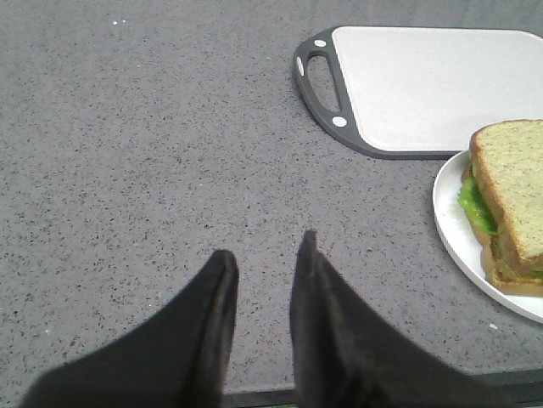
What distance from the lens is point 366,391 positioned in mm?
63

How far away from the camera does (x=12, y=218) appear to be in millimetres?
344

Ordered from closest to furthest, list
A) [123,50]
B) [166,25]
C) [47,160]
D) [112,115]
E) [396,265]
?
[396,265] < [47,160] < [112,115] < [123,50] < [166,25]

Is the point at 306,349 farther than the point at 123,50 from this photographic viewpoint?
No

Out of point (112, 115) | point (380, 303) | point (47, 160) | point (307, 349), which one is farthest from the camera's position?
point (112, 115)

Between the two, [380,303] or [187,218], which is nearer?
[380,303]

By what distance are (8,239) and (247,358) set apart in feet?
0.69

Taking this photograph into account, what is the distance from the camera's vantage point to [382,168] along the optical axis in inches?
16.08

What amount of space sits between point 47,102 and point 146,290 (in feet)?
0.83

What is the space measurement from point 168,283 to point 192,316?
0.25 meters

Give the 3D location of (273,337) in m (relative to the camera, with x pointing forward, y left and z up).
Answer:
(0.293, -0.001, -0.107)

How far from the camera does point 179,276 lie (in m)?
0.32

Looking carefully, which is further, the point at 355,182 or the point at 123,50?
the point at 123,50

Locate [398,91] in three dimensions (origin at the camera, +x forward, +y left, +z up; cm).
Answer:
(48.1, -14.5, 10.8)

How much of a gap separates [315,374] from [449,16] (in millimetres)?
654

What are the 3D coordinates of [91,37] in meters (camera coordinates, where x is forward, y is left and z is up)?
(0.523, 0.226, 0.184)

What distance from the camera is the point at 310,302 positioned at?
0.10 m

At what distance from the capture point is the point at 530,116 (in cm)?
46.3

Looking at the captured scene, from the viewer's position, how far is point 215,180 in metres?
0.38

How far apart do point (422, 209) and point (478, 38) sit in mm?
323

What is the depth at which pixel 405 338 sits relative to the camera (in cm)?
7.9

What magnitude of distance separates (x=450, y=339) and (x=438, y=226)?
90mm

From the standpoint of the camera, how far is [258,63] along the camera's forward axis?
0.51 meters
